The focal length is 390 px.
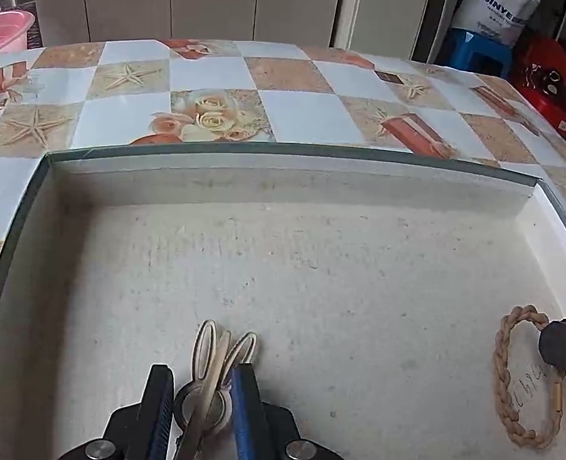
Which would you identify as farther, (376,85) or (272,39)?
(272,39)

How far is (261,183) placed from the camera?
7.37 inches

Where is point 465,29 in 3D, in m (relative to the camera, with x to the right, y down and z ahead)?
(0.756, -0.796, 1.264)

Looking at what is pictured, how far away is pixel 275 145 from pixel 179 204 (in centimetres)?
5.5

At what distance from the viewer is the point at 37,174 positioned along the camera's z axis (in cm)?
14.2

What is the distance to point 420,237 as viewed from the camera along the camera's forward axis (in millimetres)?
200

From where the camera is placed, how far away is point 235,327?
146mm

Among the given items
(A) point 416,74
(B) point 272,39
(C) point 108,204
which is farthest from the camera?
(B) point 272,39

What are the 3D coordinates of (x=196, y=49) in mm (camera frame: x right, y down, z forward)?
(-72, -168, 324)

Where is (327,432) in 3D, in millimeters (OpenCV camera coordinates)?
(19, 70, 124)

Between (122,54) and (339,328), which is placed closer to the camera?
(339,328)

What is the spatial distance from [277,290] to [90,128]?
6.38 inches

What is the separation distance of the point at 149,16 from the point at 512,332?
1.367 meters

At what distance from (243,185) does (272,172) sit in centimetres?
1.5

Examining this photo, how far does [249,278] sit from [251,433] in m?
0.088

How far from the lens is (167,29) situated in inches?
47.04

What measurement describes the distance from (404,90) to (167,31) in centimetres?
115.1

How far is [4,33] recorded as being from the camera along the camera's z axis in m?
0.708

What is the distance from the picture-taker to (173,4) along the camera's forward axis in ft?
3.689

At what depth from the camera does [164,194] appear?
180 millimetres

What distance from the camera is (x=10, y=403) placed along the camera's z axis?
0.095 meters

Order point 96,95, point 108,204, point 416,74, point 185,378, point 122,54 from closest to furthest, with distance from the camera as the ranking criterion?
1. point 185,378
2. point 108,204
3. point 96,95
4. point 122,54
5. point 416,74

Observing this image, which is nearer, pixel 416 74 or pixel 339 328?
pixel 339 328
